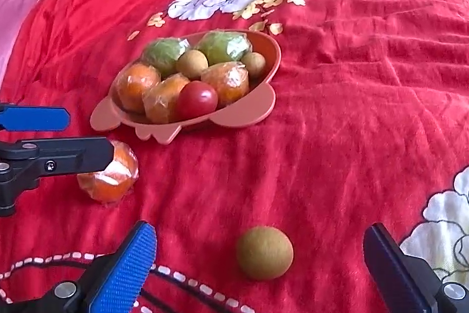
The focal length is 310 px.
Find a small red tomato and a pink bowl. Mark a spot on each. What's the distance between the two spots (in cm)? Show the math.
Small red tomato: at (196, 99), depth: about 20.8 cm
Pink bowl: at (255, 106), depth: about 20.4 cm
Offset in the image plane: about 4.1 cm
Depth offset = 20.8 - 20.4 = 0.4 cm
Total distance = sqrt(offset in the image plane^2 + depth offset^2) = sqrt(4.1^2 + 0.4^2) = 4.1 cm
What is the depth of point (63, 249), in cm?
17.0
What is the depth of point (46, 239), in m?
0.176
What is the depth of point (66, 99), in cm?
28.8
